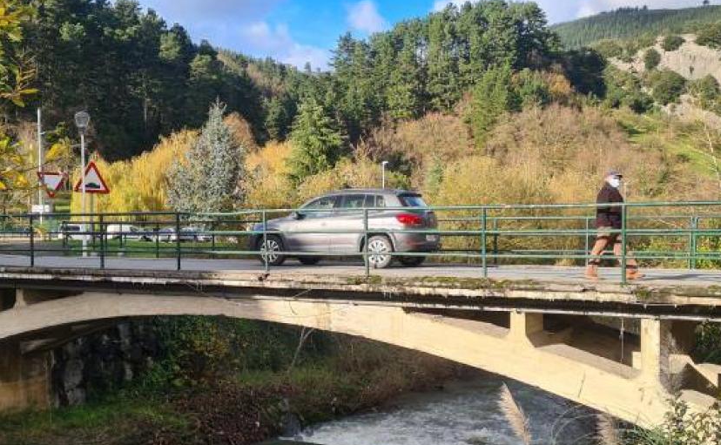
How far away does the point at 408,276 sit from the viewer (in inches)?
388

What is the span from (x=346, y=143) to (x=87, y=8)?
2309 centimetres

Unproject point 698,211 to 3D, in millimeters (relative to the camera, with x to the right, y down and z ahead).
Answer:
(10675, -363, 24031)

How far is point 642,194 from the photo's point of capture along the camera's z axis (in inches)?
1295

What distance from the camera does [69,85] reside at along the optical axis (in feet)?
174

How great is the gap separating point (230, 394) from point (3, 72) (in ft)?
53.1

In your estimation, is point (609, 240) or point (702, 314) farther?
point (609, 240)

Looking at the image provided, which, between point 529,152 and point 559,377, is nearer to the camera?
point 559,377

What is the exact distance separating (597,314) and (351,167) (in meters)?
26.9

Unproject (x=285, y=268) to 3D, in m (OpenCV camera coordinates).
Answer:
(-1.21, 0.74, 12.10)

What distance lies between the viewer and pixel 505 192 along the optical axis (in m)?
23.3

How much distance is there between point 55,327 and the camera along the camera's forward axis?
49.5 ft

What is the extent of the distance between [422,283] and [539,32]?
6845 centimetres

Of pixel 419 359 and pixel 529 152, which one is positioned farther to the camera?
pixel 529 152

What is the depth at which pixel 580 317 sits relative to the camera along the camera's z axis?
32.6ft

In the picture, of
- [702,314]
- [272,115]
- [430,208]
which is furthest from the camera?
[272,115]

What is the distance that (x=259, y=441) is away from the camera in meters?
18.7

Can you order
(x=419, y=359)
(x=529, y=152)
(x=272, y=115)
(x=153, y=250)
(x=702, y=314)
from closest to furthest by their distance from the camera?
(x=702, y=314) → (x=153, y=250) → (x=419, y=359) → (x=529, y=152) → (x=272, y=115)

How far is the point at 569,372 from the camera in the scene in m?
8.71

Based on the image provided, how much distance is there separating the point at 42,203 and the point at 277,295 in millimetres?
16484

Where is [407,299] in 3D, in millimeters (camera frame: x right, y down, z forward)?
(597, 982, 9733)

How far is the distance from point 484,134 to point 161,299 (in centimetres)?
4088

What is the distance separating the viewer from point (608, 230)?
340 inches
